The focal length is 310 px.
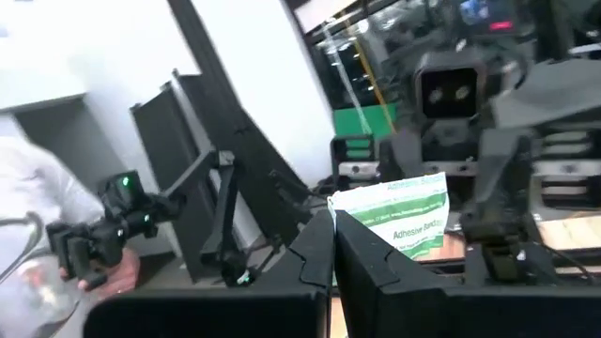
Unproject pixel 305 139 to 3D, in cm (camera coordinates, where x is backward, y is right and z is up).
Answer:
(-371.7, -1.2, 37.1)

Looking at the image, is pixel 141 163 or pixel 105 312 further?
pixel 141 163

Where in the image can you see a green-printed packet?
(399, 223)

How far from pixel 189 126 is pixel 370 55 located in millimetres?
2062

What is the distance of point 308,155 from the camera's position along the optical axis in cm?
375.1

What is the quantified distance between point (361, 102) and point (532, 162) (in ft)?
11.447

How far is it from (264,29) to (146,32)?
1.230 m

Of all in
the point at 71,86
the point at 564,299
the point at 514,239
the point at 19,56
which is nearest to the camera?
the point at 564,299

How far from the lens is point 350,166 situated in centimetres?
26.1

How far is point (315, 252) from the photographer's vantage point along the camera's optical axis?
7.2 cm

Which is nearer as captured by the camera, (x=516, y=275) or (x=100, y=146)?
(x=516, y=275)

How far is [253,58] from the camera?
3391 millimetres

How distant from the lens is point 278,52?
3.521 metres

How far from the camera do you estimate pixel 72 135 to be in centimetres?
303.0

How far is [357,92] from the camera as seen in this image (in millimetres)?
3563

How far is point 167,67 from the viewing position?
286.4cm

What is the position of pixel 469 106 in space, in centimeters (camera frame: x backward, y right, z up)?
(-23.0, 12.4, 4.8)

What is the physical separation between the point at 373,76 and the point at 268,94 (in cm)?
120.5
